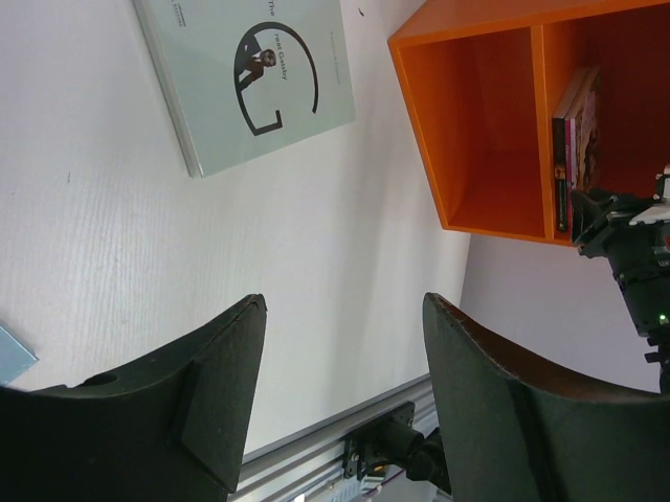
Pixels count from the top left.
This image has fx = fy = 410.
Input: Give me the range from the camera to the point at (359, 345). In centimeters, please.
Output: 59.5 centimeters or so.
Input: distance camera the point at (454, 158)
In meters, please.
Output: It's roughly 0.713 meters from the lens.
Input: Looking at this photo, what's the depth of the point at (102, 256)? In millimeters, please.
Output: 302 millimeters, roughly.
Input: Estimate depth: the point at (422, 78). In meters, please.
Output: That's 0.590 meters.
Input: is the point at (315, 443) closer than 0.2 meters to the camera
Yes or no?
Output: No
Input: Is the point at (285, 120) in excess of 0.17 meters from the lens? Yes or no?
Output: Yes
